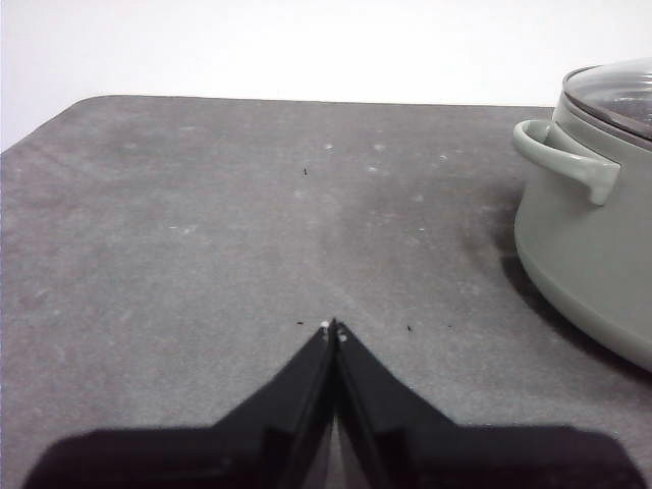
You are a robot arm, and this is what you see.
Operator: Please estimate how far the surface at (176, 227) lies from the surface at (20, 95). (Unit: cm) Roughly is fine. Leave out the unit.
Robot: 51
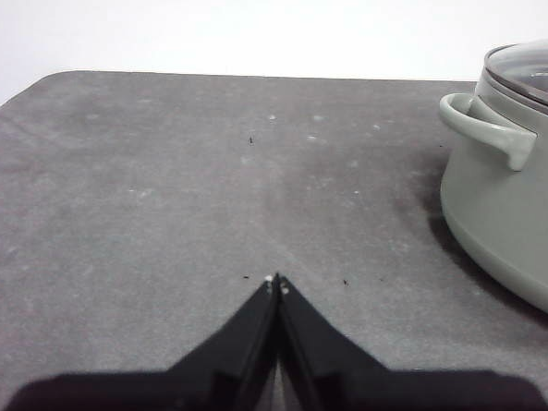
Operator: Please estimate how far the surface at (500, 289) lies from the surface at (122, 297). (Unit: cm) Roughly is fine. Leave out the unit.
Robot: 27
